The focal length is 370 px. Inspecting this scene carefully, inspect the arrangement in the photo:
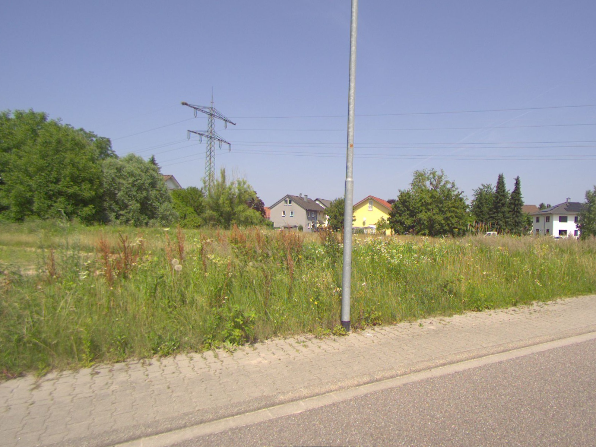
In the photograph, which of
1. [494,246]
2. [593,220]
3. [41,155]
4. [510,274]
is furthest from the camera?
[593,220]

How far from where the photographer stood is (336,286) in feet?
19.4

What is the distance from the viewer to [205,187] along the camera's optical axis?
2499 inches

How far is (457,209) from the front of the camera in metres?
60.3

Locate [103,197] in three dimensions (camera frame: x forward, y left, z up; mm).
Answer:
(42304, 21559, 2749)

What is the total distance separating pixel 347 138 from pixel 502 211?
259 feet

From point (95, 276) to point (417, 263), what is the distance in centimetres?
538

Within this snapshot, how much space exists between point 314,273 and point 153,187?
4024cm

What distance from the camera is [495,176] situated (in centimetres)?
7341

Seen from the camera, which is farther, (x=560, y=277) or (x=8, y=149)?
(x=8, y=149)

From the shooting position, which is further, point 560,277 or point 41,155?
point 41,155

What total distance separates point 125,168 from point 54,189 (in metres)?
7.97

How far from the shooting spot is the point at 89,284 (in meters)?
4.83

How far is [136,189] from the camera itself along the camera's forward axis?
135 feet

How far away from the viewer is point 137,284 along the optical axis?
5331 mm

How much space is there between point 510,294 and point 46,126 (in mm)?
41938

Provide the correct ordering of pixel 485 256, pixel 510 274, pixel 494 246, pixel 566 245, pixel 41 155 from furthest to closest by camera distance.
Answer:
1. pixel 41 155
2. pixel 566 245
3. pixel 494 246
4. pixel 485 256
5. pixel 510 274

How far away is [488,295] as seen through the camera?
6.36 metres

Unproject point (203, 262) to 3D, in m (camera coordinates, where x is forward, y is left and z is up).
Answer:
(5.39, 1.35, -0.53)

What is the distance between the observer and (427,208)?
6252 cm

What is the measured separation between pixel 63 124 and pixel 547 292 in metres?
41.9

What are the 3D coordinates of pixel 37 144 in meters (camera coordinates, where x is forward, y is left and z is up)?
(32.95, 22.25, 6.52)
